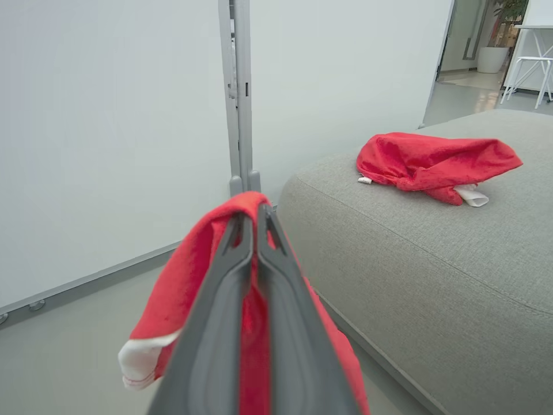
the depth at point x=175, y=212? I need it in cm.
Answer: The depth is 77.1 cm.
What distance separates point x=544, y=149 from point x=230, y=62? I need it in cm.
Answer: It comes to 77.2 cm.
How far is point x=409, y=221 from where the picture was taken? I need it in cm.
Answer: 47.2 cm from the camera.
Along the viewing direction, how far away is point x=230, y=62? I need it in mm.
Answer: Estimated at 692 mm.
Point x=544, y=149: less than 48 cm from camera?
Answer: No.
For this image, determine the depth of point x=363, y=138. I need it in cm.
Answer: Maybe 113.7 cm.
